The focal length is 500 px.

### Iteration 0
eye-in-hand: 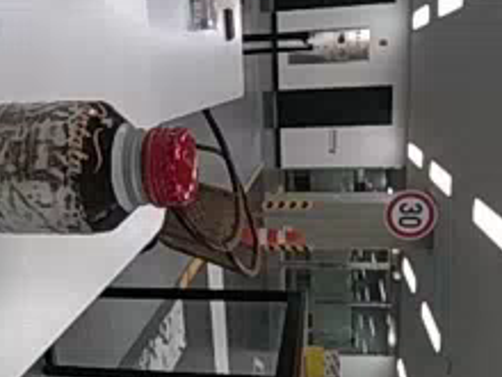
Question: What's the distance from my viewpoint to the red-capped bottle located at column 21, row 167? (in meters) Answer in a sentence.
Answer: From where the picture was taken, the red-capped bottle located at column 21, row 167 is about 0.21 m away.


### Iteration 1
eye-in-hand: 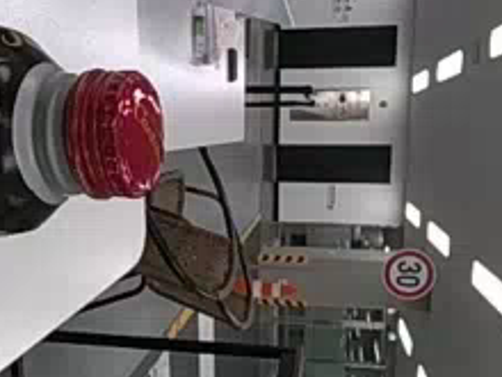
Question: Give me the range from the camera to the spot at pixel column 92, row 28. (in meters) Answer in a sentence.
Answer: The spot at pixel column 92, row 28 lies at roughly 0.41 m from the camera.

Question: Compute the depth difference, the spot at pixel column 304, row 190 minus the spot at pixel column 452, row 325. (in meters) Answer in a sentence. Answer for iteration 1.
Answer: Depth-wise, the spot at pixel column 304, row 190 exceeds the spot at pixel column 452, row 325 by 3.22 m.


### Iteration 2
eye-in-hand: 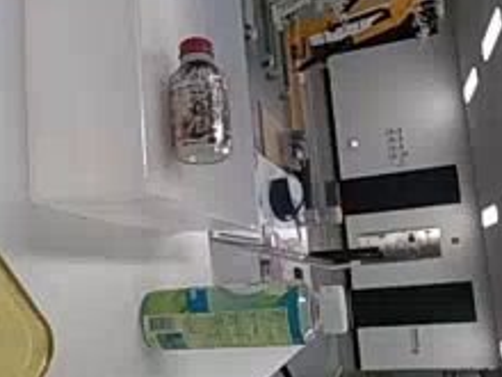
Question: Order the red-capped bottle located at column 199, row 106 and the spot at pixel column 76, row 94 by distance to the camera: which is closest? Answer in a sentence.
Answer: In the comparison between the red-capped bottle located at column 199, row 106 and the spot at pixel column 76, row 94, the closer to the camera is the spot at pixel column 76, row 94.

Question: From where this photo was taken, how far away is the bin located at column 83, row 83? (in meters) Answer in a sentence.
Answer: The estimated depth of the bin located at column 83, row 83 from the camera is 0.33 m.

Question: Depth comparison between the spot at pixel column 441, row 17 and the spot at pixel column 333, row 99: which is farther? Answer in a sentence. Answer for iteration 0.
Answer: Depth comparison of the spot at pixel column 441, row 17 and the spot at pixel column 333, row 99: the farther is the spot at pixel column 333, row 99.

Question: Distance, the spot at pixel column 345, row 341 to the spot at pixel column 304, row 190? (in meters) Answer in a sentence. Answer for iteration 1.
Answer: The actual distance between the spot at pixel column 345, row 341 and the spot at pixel column 304, row 190 is close to 3.11 m.

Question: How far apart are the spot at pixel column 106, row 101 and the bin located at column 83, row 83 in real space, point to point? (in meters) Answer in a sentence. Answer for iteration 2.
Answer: The vector from the spot at pixel column 106, row 101 to the bin located at column 83, row 83 has a length of 0.02 m.

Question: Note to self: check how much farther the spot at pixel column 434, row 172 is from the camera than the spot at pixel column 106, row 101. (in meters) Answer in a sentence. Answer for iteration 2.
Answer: Relative to the camera, the spot at pixel column 434, row 172 is deeper than the spot at pixel column 106, row 101 by 7.38 m.

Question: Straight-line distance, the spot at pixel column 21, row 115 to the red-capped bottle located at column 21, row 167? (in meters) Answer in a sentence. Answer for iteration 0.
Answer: The spot at pixel column 21, row 115 and the red-capped bottle located at column 21, row 167 sit about 0.03 m from each other.

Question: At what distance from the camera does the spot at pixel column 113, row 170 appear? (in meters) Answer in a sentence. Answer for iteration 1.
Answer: The distance between the lens and the spot at pixel column 113, row 170 is 0.14 m.

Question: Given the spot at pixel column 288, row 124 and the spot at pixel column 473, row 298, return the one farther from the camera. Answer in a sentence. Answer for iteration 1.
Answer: Between the spot at pixel column 473, row 298 and the spot at pixel column 288, row 124, the one that lies farther from the camera is the spot at pixel column 288, row 124.

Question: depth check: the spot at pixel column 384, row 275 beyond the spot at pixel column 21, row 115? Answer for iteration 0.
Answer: Yes.

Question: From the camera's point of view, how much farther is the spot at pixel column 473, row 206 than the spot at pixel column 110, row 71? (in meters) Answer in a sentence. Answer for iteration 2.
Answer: The depth of the spot at pixel column 473, row 206 exceeds that of the spot at pixel column 110, row 71 by 7.26 m.

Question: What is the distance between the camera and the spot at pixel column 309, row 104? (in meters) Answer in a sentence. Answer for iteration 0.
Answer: Measured from the camera, the spot at pixel column 309, row 104 is 9.01 m away.

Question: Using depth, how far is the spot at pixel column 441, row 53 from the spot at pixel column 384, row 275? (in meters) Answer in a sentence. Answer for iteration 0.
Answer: The spot at pixel column 441, row 53 and the spot at pixel column 384, row 275 sit about 4.66 m from each other.

